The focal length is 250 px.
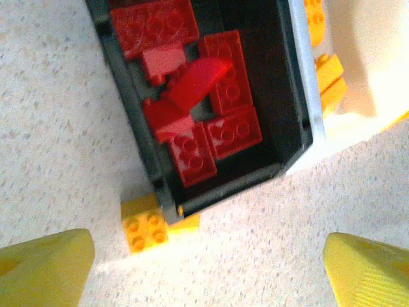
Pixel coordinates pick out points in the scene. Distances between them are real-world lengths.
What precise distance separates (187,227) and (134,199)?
0.06 metres

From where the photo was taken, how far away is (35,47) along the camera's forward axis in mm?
184

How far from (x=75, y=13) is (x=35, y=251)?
0.609 feet

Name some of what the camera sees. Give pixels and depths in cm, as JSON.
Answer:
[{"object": "single small orange-yellow plastic brick", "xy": [146, 224], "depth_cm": 19.5}, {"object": "small black rectangular plastic bin", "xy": [146, 139], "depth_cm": 14.7}, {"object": "small white rectangular plastic bin", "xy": [308, 83], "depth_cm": 17.5}]

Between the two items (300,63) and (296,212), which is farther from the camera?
(296,212)

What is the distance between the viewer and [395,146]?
13.02 inches

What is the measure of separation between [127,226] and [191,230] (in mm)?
68

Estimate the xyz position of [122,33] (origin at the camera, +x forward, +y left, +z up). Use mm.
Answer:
(177, 59, 86)

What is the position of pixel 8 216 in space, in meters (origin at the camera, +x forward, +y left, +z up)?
(0.197, 0.157, -0.050)

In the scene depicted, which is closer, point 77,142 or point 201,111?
point 77,142

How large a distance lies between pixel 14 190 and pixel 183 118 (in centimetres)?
14.6

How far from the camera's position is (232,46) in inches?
8.17

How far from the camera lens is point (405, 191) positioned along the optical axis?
1.160 feet

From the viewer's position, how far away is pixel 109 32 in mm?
130

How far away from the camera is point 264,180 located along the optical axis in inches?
8.86

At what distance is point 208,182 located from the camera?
0.21 meters

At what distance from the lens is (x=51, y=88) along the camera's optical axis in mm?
192

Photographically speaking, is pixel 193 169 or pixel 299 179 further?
pixel 299 179
